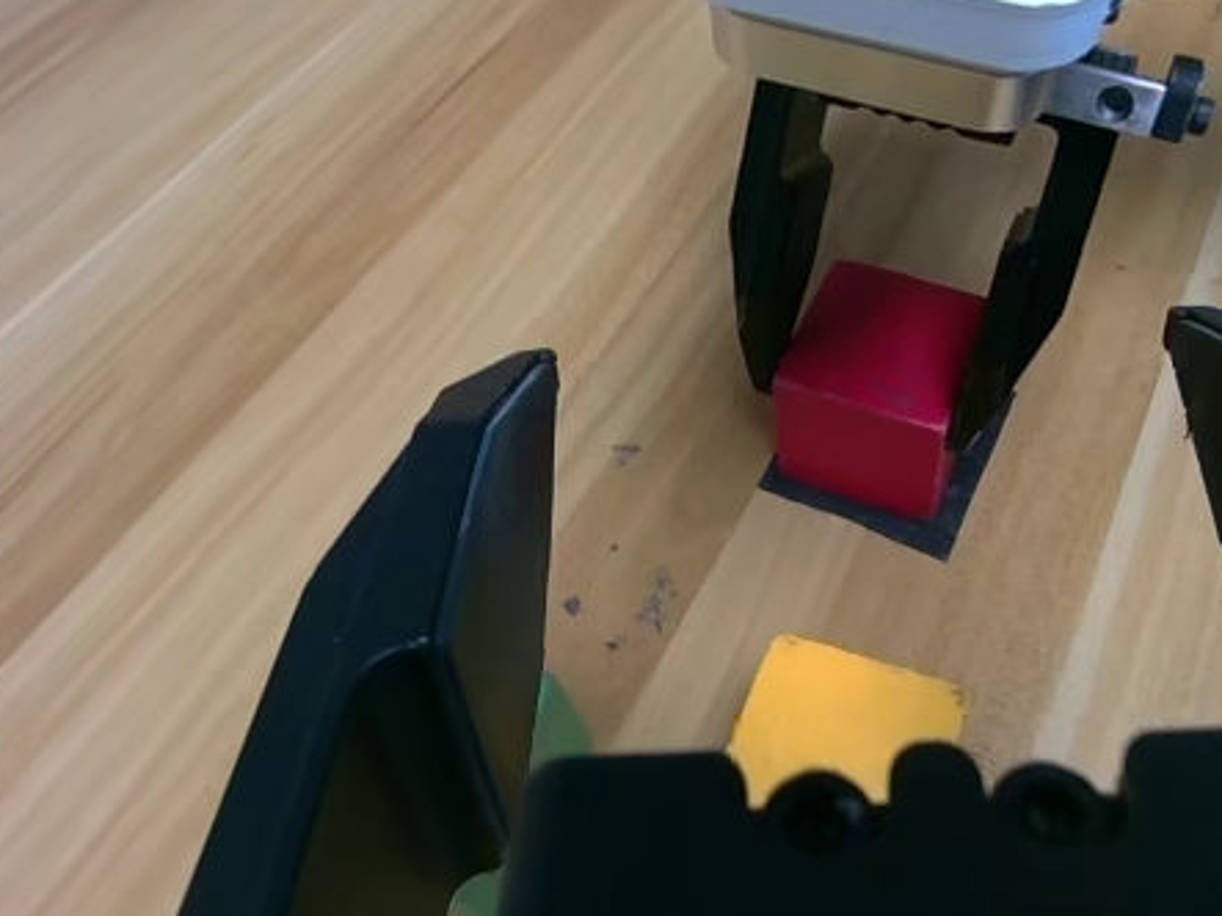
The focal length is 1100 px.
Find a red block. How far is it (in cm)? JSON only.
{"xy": [881, 382], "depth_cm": 25.3}
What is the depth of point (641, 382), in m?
0.30
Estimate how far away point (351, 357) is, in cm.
31.0
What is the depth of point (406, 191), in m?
0.35
